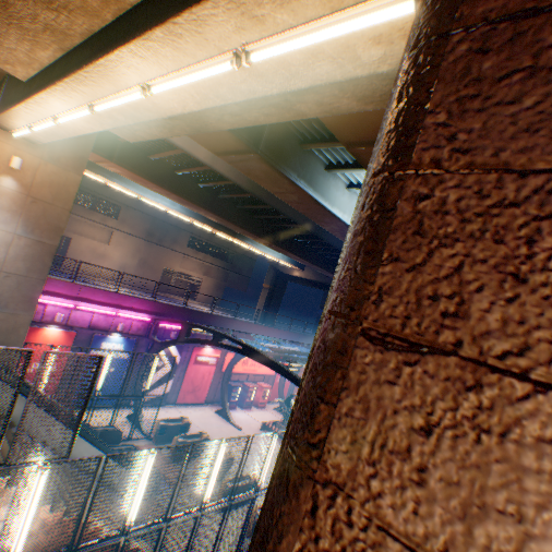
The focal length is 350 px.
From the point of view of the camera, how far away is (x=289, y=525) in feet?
2.79

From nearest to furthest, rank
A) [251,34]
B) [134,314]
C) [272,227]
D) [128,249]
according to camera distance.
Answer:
[251,34] → [134,314] → [272,227] → [128,249]

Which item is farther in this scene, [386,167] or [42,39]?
[42,39]

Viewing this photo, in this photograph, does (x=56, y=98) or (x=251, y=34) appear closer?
(x=251, y=34)

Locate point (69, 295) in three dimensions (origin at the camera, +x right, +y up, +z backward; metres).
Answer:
(-11.13, -1.07, -19.10)

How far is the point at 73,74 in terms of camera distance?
21.5 ft

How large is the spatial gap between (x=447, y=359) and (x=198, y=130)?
918 centimetres

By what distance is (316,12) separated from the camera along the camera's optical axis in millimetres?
3457

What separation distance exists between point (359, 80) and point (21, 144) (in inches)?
526

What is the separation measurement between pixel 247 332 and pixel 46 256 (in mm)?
17475

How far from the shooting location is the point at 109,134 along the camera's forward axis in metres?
18.5

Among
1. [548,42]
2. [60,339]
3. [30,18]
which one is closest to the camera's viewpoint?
[548,42]

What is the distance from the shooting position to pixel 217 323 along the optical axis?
26.9 metres

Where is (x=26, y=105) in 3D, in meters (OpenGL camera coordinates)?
(-6.31, 4.32, -9.14)

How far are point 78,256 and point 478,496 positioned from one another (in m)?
43.4

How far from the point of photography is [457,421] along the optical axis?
2.22ft

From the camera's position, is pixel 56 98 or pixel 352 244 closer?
pixel 352 244

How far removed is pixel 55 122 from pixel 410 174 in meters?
11.1

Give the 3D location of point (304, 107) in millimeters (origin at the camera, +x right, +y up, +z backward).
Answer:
(524, 2978, -6262)

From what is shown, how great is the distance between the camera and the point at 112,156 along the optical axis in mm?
18754

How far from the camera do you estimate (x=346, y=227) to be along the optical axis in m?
16.4

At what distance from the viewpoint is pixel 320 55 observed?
3998 mm

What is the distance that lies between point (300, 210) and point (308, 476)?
1559cm
